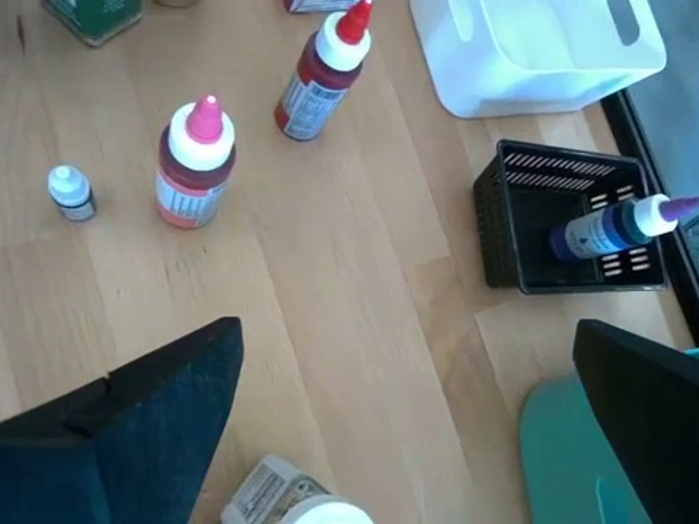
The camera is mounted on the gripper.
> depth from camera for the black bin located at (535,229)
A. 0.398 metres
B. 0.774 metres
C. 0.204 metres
A.
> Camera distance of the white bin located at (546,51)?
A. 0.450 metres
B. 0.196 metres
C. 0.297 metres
A.
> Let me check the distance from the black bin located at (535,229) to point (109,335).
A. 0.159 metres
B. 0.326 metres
B.
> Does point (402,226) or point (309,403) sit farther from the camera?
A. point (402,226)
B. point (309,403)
A.
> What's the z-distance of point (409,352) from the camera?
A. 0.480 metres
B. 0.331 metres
B.
